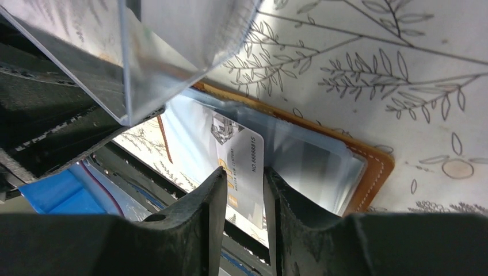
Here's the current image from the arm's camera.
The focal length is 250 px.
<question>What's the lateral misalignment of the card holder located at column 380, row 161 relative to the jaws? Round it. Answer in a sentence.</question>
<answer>The lateral offset of the card holder located at column 380, row 161 from the gripper fingertips is 6 centimetres to the right.</answer>
